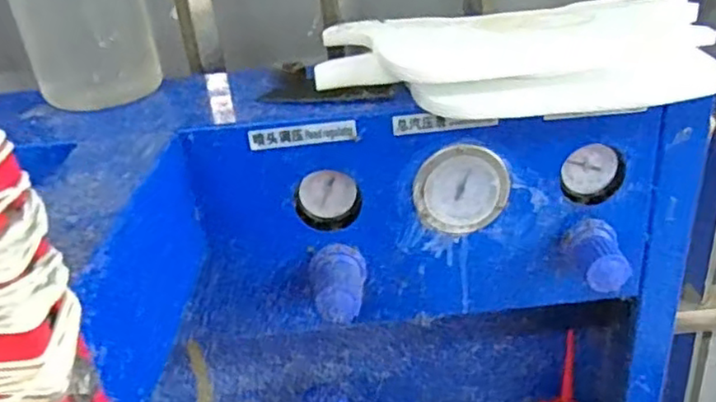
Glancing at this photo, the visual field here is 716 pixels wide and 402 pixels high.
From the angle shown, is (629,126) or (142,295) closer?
(142,295)

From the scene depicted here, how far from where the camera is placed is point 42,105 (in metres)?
0.43

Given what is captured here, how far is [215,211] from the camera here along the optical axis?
0.40m

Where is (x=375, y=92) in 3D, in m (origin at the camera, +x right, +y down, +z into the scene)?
(0.011, -0.064, 0.393)

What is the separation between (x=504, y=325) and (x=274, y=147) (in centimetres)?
30.5

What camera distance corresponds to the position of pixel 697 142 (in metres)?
0.39

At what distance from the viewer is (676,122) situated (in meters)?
0.38

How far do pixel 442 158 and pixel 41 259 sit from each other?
236mm

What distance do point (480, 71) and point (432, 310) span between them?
16.3 centimetres

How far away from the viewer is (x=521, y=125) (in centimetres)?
37.9

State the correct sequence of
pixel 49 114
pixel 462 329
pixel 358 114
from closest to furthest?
pixel 358 114
pixel 49 114
pixel 462 329

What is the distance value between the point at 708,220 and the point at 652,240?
17.3cm

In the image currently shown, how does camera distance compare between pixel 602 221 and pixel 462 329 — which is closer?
pixel 602 221

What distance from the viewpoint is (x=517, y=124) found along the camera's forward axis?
0.38m

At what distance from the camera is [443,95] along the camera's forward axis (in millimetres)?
370

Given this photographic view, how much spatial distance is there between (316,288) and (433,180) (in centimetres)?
10.6

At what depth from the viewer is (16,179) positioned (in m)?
0.20

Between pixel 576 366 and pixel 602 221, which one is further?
pixel 576 366

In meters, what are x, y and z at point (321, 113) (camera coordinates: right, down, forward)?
(-0.020, -0.050, 0.380)

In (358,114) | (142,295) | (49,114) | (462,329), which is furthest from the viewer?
(462,329)

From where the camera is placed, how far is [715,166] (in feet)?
1.75

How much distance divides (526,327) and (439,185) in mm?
244

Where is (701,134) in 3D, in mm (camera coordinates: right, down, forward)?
(209, -40, 390)
